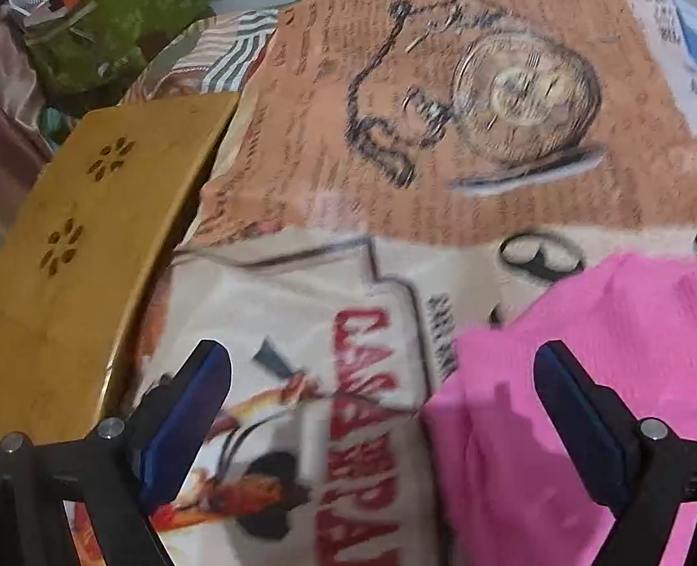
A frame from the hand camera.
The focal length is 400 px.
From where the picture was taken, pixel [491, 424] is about 160 millimetres away.
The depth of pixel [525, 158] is 274 millimetres.
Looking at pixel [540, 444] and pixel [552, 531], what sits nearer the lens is pixel [552, 531].
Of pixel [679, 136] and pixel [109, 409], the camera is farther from pixel [109, 409].
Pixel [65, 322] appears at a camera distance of 333 millimetres.
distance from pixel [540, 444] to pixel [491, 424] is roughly 24 millimetres
